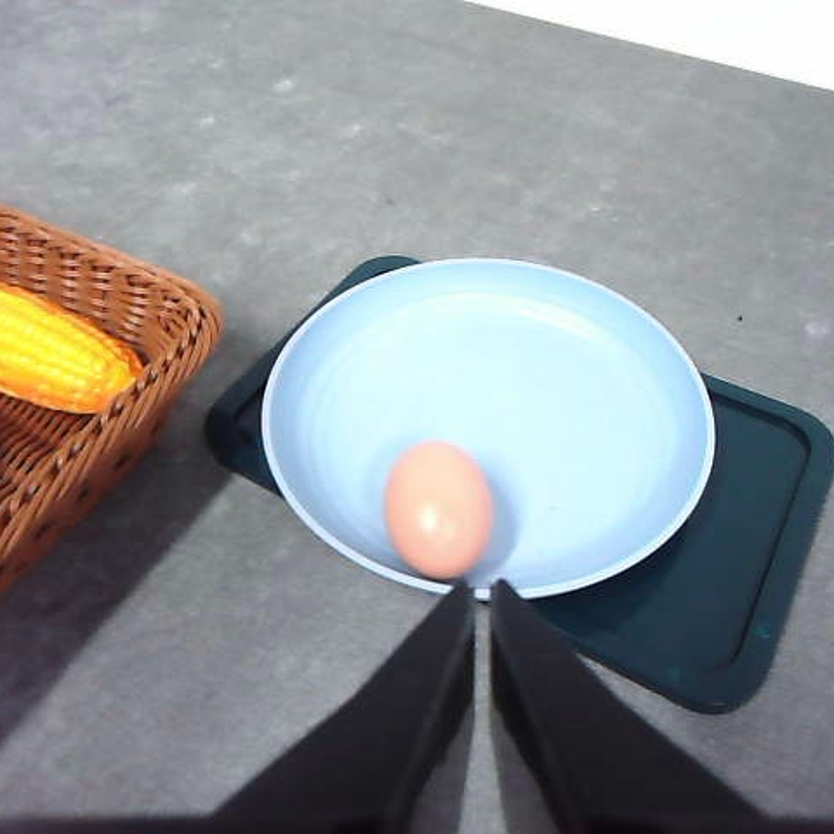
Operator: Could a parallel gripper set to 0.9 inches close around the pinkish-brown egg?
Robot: no
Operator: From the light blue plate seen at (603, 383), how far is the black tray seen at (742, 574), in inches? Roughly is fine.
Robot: about 4 inches
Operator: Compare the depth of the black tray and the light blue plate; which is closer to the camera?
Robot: the black tray
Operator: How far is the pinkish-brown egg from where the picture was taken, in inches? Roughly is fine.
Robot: about 12 inches
